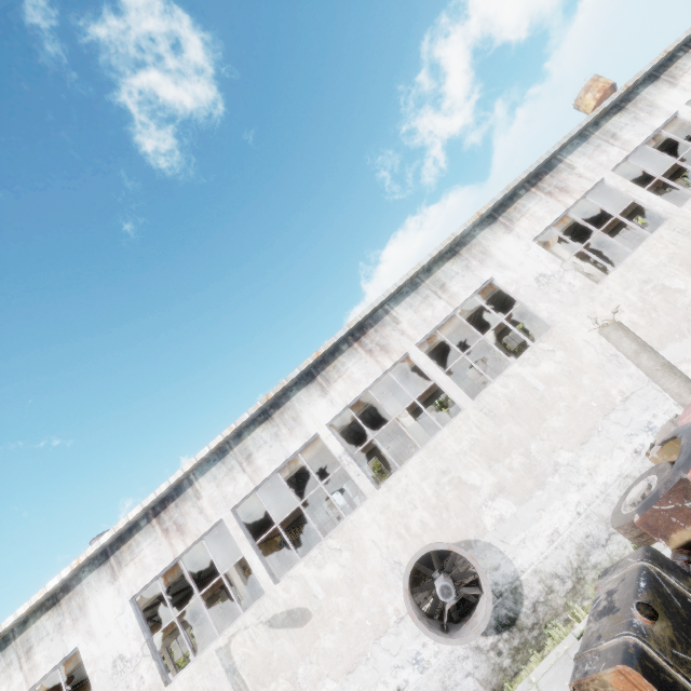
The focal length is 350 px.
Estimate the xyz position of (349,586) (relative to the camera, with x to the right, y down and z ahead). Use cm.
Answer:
(11, 691, 990)

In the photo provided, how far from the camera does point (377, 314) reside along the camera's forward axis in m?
12.6

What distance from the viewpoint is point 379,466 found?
118 ft

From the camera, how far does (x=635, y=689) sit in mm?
2684

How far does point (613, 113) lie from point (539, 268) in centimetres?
759

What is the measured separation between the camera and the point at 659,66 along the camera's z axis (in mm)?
13906

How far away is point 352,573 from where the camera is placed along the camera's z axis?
999 centimetres

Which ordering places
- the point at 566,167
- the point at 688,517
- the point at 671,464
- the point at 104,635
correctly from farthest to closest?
the point at 566,167
the point at 104,635
the point at 671,464
the point at 688,517

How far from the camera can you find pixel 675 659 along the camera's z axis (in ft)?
8.96

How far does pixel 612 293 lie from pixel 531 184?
511 centimetres

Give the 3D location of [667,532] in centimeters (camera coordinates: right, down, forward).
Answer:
(400, 233, 429)

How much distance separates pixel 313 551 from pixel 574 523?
7.39 m

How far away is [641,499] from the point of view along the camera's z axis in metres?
5.00

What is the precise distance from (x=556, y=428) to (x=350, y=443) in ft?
64.8

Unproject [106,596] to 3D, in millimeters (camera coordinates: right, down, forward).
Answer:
(-7652, 8032, 11055)

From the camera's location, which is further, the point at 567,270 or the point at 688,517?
the point at 567,270

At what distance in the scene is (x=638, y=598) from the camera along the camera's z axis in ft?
10.1

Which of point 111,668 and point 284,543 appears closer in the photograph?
point 111,668

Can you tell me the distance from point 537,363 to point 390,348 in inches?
184

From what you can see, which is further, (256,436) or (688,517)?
(256,436)

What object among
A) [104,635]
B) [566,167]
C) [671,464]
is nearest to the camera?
[671,464]

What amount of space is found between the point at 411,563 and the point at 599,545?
499 cm

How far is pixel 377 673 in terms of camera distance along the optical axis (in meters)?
9.12
